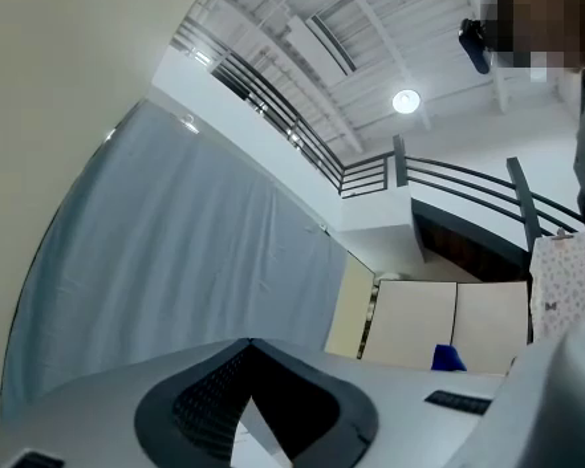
Prompt: Measure the straight-line distance from the point at [181, 81] to the point at [195, 179]. I need it in feet.
Response: 4.4 ft

Prompt: Is distance camera to the point at [268, 244] smaller than 9 ft?
Response: Yes

Prompt: Can you tell me whether the point at [242, 223] or the point at [235, 102] is closer to the camera?
Response: The point at [242, 223]

Prompt: Estimate how far from the lens the point at [195, 179] is. I need it in feet.
Response: 2.8 ft

Prompt: How much farther off is the point at [256, 165] than the point at [309, 320] in feet?
Response: 1.8 ft

Prompt: What's the distance from my viewpoint to the point at [181, 81] in feet?
Response: 4.5 ft

Prompt: What distance is there between the point at [309, 320] and the point at [256, 165] in feet?
Response: 5.0 ft

